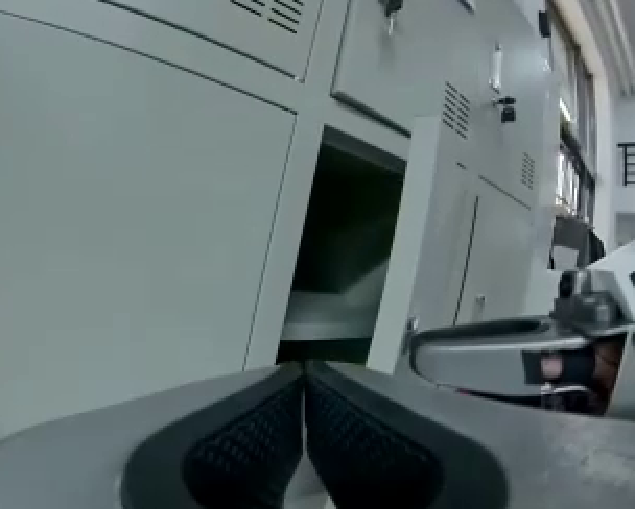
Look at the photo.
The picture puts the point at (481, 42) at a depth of 41.5cm.
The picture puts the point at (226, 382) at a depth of 9.6cm.
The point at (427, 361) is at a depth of 19.1cm.
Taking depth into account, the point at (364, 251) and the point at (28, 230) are 50.8cm apart.
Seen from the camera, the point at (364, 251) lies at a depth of 58.9cm.
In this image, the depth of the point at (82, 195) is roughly 18.0cm.
